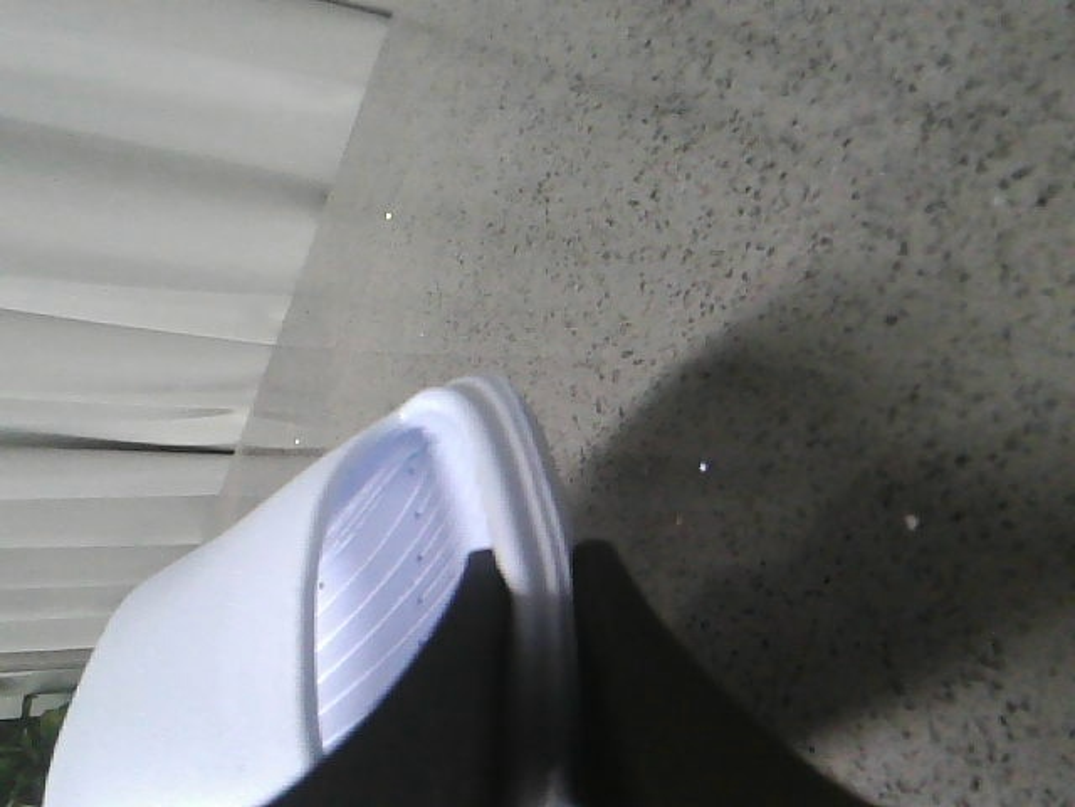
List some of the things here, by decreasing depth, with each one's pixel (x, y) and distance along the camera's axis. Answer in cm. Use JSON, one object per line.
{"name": "white ribbed panel", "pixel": [168, 167], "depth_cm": 61.9}
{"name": "white ribbed panel", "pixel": [392, 560], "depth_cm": 18.1}

